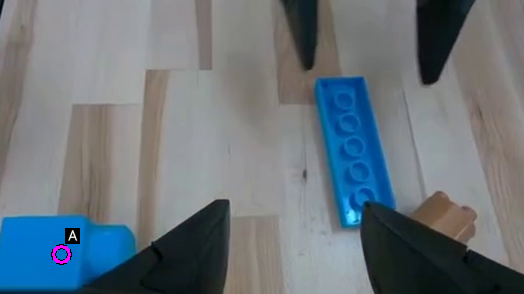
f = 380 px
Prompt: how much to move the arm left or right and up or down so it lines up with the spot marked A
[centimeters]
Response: Correction is 10.4 cm to the left and 5.1 cm down.

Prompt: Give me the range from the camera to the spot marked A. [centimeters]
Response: Estimated at 17.5 cm.

